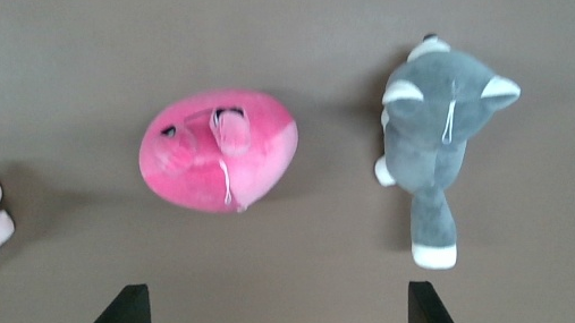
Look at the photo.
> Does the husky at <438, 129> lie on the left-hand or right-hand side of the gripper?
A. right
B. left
A.
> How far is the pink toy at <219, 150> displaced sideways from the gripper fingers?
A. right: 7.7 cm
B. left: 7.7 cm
B.
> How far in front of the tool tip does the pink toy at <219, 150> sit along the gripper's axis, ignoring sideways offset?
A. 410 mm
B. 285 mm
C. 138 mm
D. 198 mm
B.
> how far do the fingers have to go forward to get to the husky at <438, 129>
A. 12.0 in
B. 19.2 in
A.
